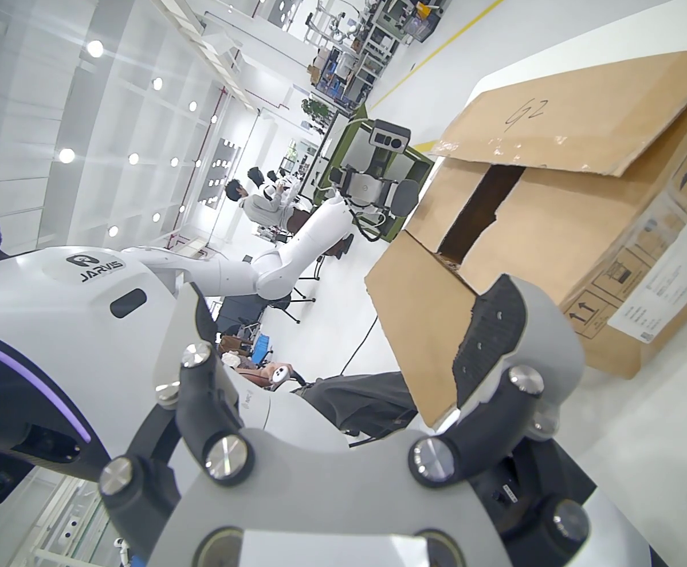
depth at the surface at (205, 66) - 529.6 centimeters
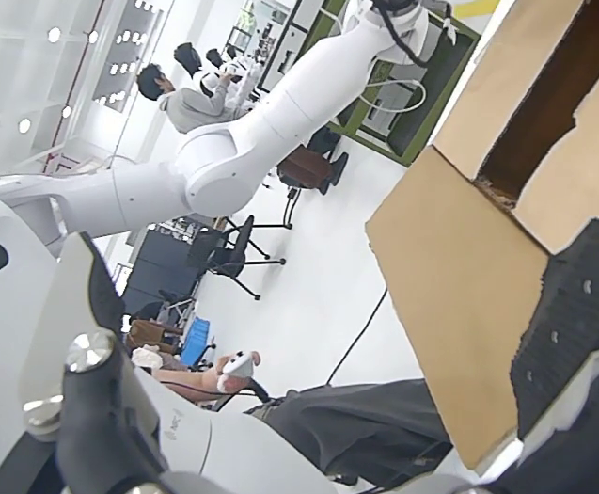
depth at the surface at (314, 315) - 268.8 centimeters
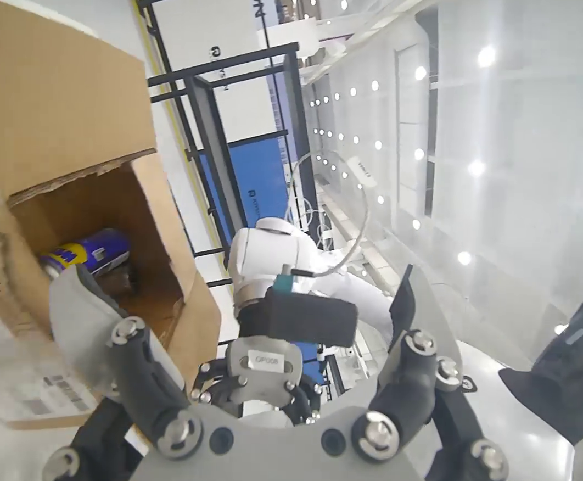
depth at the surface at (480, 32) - 354.0 centimeters
